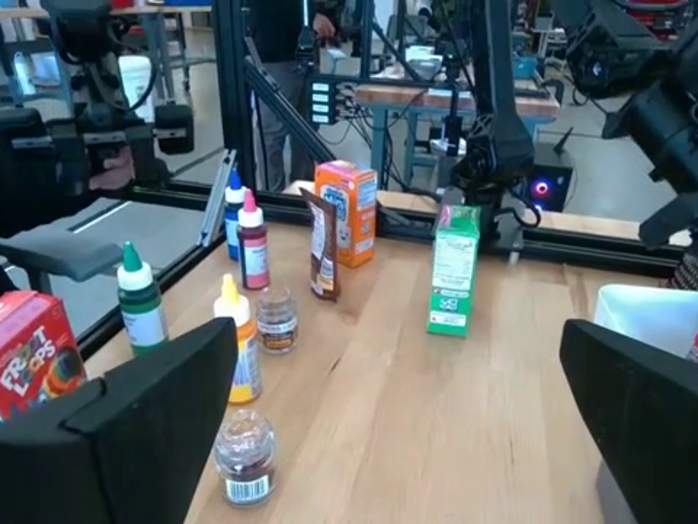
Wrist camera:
Which object is closer to the gripper's fingertips, the yellow squeeze bottle or the small jar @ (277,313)?
The yellow squeeze bottle.

Can you tell me if the box @ (5,364) is right or left of the yellow squeeze bottle in this shot?
Left.

Tell me whether the box @ (5,364) has to head closer to the camera or farther from the camera to reach the small jar.
Farther.

